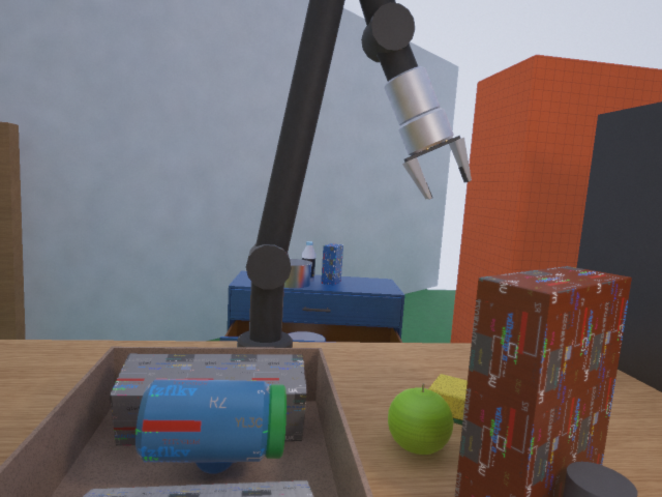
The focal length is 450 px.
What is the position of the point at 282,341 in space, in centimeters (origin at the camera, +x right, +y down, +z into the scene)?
(-7.7, 14.9, 71.8)

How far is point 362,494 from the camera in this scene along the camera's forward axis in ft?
1.06

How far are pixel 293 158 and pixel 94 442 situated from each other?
438 millimetres

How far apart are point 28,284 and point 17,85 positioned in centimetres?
95.0

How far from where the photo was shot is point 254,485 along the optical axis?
14.09 inches

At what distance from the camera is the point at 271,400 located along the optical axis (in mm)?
391

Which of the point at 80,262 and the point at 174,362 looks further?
the point at 80,262

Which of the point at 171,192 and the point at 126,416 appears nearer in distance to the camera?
the point at 126,416

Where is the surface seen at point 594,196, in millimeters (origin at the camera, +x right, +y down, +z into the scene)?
(504, -100, 856)

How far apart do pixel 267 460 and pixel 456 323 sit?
1255 mm

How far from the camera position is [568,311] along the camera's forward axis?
0.34 meters

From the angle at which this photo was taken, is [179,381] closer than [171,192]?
Yes

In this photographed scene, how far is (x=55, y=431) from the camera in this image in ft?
1.29

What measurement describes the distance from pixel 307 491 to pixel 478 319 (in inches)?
7.49

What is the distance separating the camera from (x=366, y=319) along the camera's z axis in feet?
6.01

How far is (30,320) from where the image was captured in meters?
2.25

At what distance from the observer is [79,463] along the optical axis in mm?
436
